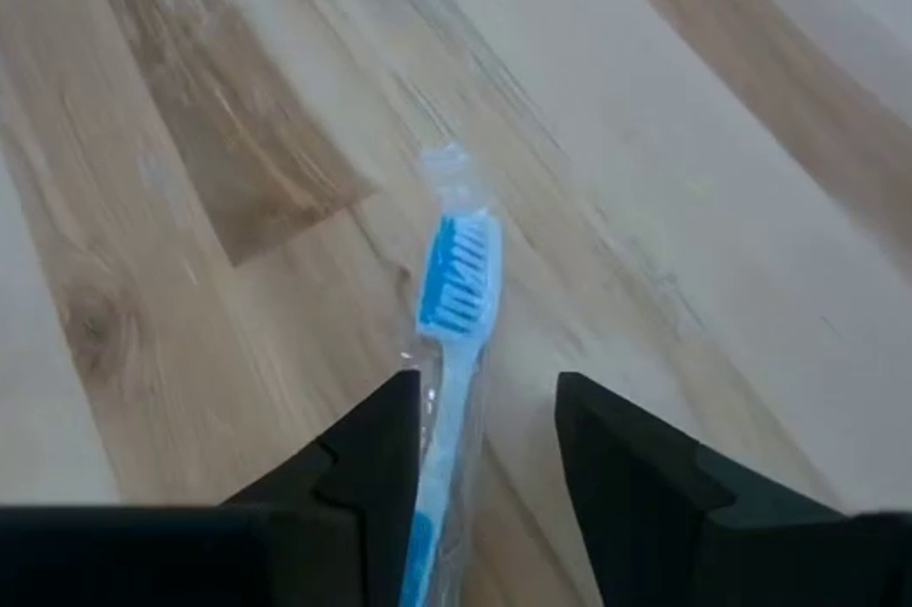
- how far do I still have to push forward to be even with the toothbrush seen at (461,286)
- 24 millimeters in the pointing direction.
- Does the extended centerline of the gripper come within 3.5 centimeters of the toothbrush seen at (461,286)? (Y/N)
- Y.
